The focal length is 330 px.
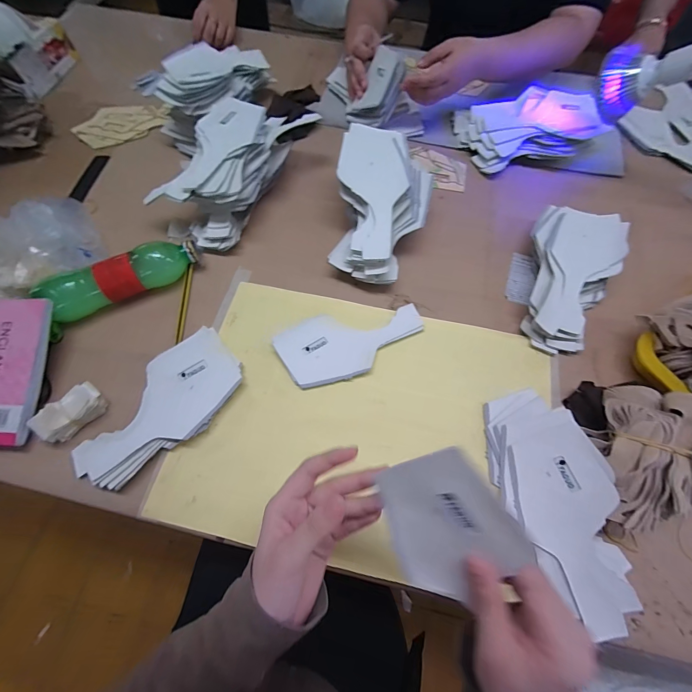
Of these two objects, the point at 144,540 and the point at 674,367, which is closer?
the point at 674,367

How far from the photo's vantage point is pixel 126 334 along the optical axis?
445mm

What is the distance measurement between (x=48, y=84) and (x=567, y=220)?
953 mm

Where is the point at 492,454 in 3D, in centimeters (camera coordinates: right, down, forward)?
(17.0, 12.6, 38.1)

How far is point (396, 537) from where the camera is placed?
23.8 centimetres

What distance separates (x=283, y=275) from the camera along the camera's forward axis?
0.484 m

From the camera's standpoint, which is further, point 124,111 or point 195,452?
point 124,111

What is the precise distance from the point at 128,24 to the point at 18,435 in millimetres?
843

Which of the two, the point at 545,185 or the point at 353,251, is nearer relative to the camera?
the point at 353,251

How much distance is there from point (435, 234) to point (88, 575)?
1257mm

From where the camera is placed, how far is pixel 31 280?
421 mm

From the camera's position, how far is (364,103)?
1.899 feet

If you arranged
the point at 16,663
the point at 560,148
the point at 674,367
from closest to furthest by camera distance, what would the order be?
the point at 674,367
the point at 560,148
the point at 16,663

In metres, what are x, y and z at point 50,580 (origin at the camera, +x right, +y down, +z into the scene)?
(-0.818, 0.649, 0.907)

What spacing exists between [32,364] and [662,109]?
1.132m

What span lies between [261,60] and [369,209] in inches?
16.19

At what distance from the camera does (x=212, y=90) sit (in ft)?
1.670

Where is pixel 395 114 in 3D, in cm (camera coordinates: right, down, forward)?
(8.7, -41.2, 58.3)

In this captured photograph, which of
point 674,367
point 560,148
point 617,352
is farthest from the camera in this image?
point 560,148

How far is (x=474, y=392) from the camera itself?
41.9 centimetres

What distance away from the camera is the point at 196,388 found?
0.392m

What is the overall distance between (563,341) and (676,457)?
0.550 feet

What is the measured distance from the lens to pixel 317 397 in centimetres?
41.1
